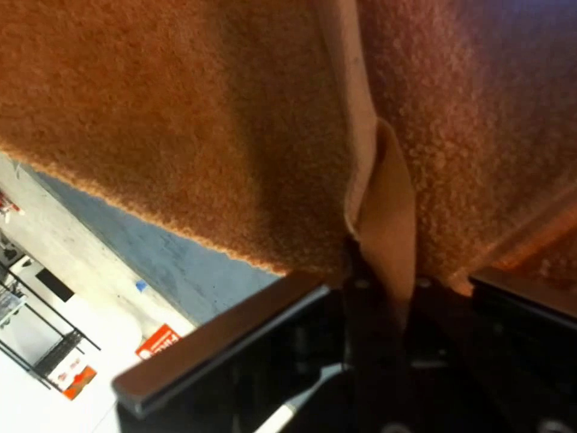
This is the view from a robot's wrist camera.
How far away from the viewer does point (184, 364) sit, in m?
0.094 meters.

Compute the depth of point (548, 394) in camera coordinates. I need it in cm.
8.0 centimeters.

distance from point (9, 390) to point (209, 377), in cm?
389.3 centimeters.

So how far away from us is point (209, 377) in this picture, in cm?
9.2 centimeters.

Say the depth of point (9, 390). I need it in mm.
3215 millimeters.

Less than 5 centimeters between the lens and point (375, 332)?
No.

